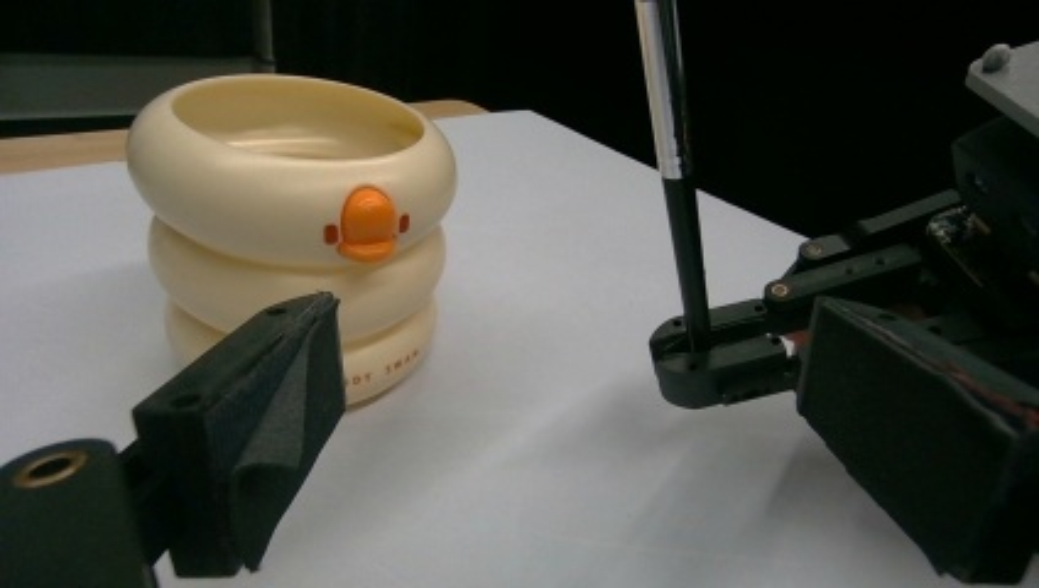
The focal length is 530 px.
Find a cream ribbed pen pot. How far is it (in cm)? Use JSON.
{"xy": [292, 175], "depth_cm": 14.5}
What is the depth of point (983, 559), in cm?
6.2
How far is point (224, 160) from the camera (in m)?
0.14
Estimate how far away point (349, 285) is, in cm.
16.8
